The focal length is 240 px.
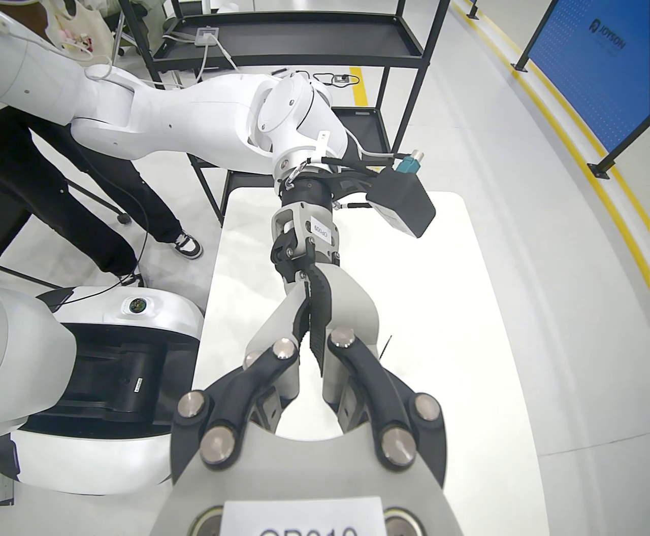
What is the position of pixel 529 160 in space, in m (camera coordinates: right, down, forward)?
(1.225, -0.607, 1.391)

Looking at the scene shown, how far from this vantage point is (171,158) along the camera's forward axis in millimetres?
1334

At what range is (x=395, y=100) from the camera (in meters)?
1.583

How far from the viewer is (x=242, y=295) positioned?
0.479m

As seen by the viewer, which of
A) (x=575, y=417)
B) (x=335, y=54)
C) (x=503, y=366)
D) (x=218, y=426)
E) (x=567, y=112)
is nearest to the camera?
(x=218, y=426)

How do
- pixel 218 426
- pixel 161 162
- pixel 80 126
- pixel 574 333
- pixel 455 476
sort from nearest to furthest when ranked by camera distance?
pixel 218 426, pixel 80 126, pixel 455 476, pixel 574 333, pixel 161 162

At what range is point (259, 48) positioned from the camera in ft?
2.185

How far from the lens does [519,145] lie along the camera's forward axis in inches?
56.76

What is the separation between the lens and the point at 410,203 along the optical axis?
0.628 feet

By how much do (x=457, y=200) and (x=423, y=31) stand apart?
8.088ft

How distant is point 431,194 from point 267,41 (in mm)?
654

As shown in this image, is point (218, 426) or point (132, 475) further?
point (132, 475)

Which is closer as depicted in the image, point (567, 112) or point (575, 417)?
point (575, 417)

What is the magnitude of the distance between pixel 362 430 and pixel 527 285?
132.8 centimetres

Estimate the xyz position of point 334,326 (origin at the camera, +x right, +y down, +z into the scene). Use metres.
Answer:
(0.005, 0.024, 0.093)

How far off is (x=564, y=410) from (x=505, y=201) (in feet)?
3.127

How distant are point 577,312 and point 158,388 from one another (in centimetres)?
157.8

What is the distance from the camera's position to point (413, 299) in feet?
1.612

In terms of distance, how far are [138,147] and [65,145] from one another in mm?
491

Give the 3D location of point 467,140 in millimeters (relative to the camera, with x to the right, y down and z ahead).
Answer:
(873, -730, 1437)

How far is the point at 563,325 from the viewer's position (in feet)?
3.211

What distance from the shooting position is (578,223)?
120.7cm
